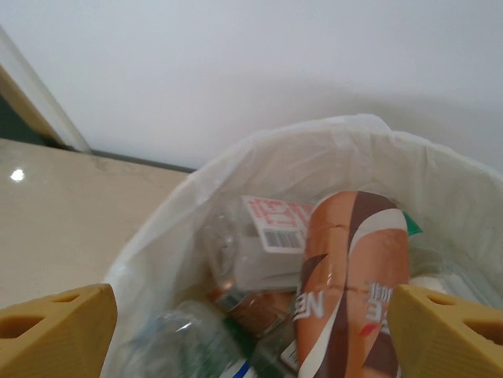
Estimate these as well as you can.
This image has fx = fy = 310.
Q1. How far does the label seen at (280, 220) sit from the gripper fingertips? Use centimetres. Answer in JSON.
A1. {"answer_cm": 12.2}

